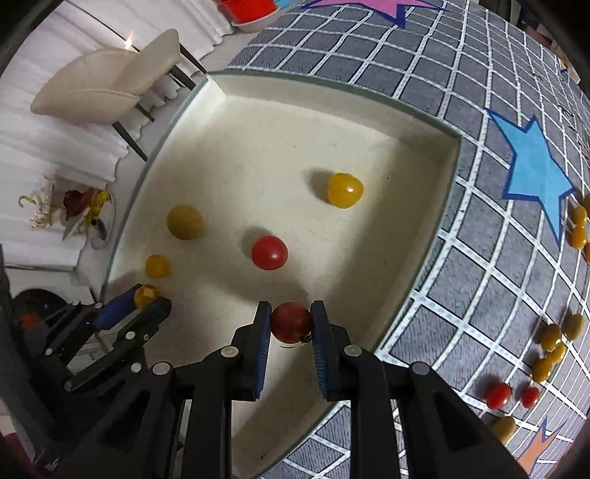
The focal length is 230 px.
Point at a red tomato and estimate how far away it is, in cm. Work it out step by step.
Pixel: (269, 251)
Endpoints: (251, 252), (288, 252)
Apparent size = 288 - 251 = 37 px
True size ≈ 2.2 cm
Depth = focal length · true size / apparent size = 230 · 2.2 / 37 = 13.7 cm
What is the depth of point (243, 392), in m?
0.06
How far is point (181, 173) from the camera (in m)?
0.18
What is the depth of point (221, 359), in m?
0.07
